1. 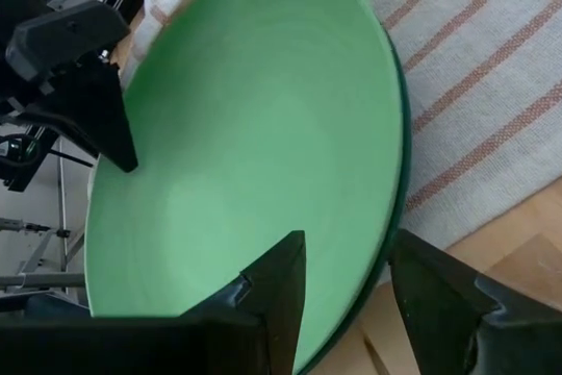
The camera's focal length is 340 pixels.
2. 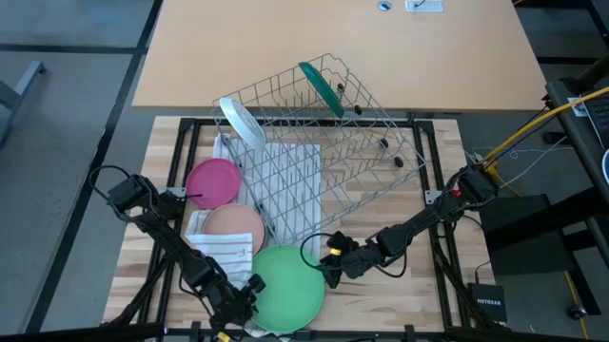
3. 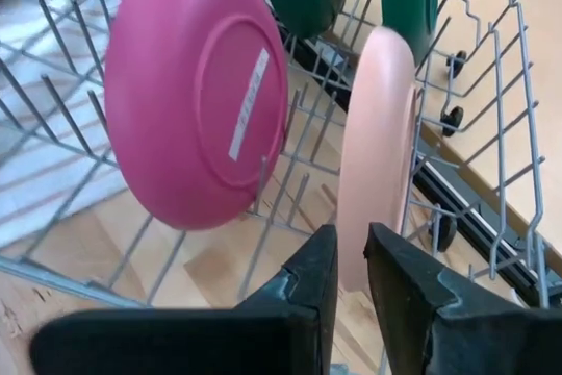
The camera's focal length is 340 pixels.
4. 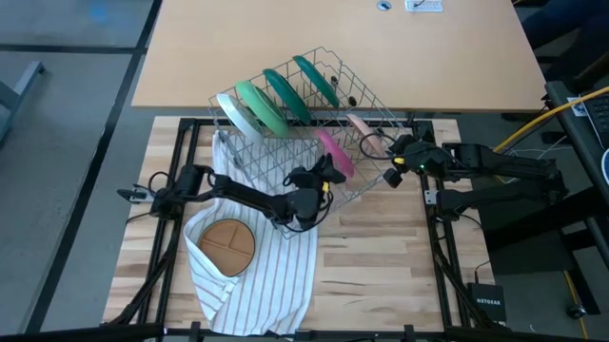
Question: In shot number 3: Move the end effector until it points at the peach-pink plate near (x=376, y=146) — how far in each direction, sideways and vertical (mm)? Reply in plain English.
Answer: To face the peach-pink plate near (x=376, y=146) head-on, the hand should translate 16 mm right and 16 mm up.

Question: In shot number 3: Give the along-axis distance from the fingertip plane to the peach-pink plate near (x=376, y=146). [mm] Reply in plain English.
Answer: The approach depth from the fingertips to the peach-pink plate near (x=376, y=146) is about 63 mm.

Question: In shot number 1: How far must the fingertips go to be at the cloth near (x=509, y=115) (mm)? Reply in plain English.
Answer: The separation between the fingertips and the cloth near (x=509, y=115) measures 94 mm.

